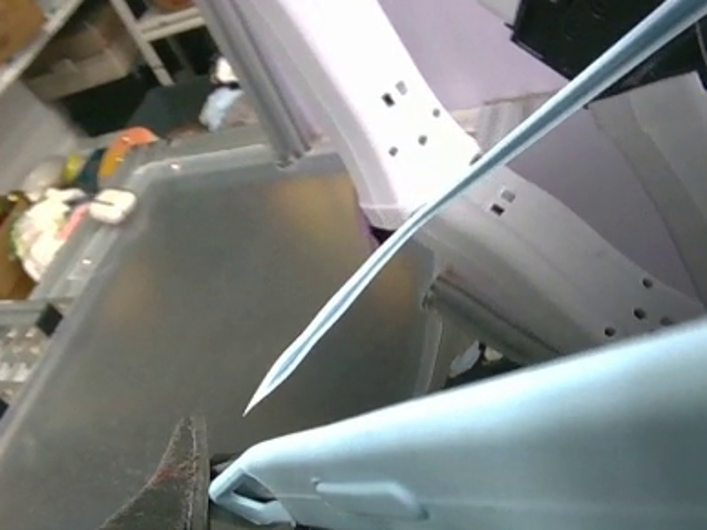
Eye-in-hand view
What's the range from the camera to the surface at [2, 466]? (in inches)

24.7 in.

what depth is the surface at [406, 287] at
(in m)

0.589 m.

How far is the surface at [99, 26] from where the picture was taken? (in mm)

2406 mm.

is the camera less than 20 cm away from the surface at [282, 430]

Yes.

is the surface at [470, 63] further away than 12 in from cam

Yes.

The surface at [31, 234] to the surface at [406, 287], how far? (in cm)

163.4 cm.

